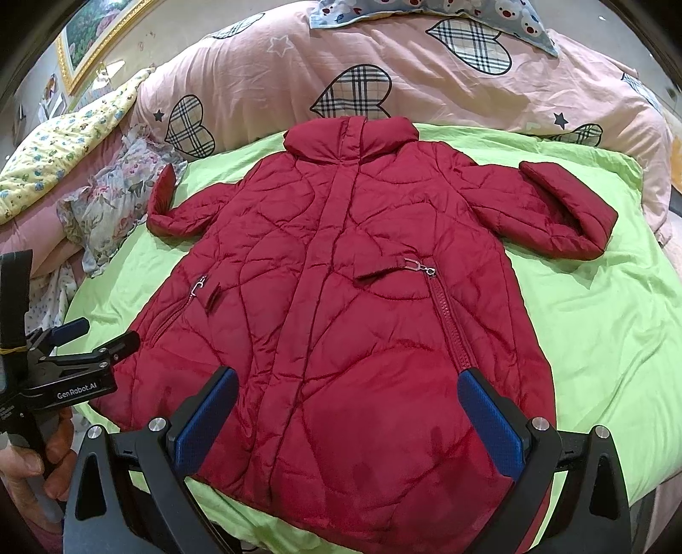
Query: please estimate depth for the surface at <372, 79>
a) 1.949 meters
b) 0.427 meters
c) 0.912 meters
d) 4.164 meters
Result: b
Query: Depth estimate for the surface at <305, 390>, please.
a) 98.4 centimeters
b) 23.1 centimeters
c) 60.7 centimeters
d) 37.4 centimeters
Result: b
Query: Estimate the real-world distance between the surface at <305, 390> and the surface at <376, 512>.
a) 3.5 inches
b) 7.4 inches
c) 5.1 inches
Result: c
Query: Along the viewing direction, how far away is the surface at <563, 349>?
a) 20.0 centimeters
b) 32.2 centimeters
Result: a
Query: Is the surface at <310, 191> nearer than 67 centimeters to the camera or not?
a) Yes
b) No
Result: a
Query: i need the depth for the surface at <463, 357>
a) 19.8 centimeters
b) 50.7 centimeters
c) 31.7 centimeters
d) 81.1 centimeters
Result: a
